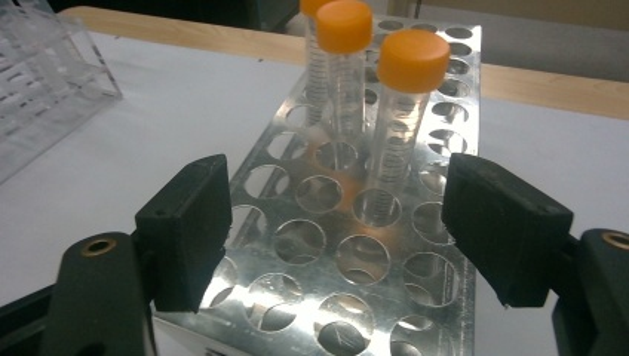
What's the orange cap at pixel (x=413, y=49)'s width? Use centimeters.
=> About 2.0 centimeters.
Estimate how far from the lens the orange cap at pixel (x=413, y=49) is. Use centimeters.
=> About 9.6 centimeters.
